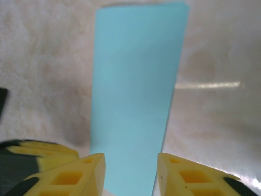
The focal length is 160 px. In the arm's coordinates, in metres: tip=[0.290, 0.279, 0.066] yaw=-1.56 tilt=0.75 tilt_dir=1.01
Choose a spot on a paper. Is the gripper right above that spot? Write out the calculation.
Paper: pixel (136, 81)
Going straight down, the gripper lands at: (171, 137)
Error right in the picture ≈ -0.034 m
Error up in the picture ≈ 0.048 m
Picture right, in the arm's axes = (cos(yaw), sin(yaw)) = (cos(-1.56), sin(-1.56)) = (0.011, -1.000)
Picture up, in the arm's axes = (-sin(yaw), cos(yaw)) = (1.000, 0.011)
Move = error right × picture right + error up × picture up = -0.034 × (0.011, -1.000) + 0.048 × (1.000, 0.011) = (0.048, 0.035) m
New position = tip + move = (0.290, 0.279) + (0.048, 0.035) = (0.338, 0.314) m
Distance to move = √(0.048² + 0.035²) = 0.059 m
Lined up (within 0.02 m)? 0.059 ≥ 0.02, so no
